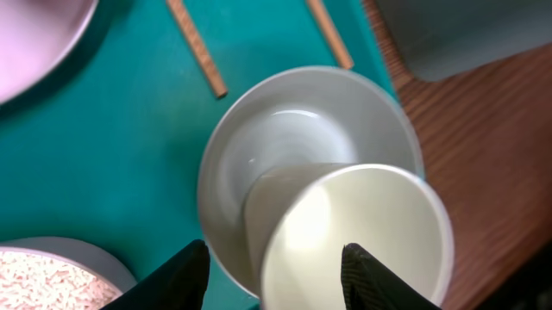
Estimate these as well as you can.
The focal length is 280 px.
Find the distance between the spot at x=207, y=33 and the camera. In centimetres, please.
It's 16.5cm away.

From where this photo was taken, how far away is the spot at x=188, y=55? In centimetres, please.
Somewhere near 16.3cm.

Is the spot at x=321, y=225 nearer the camera than the spot at x=443, y=238 is? Return a boolean.
false

How far away does the spot at x=94, y=197 sit from the point where this was shot? In centimetres, please.
The depth is 15.3cm.

Is the separation between the spot at x=72, y=192 and the camera under 30cm? Return a boolean.
true

Estimate depth: the spot at x=193, y=189. In centimetres, please.
Close to 16.7cm.

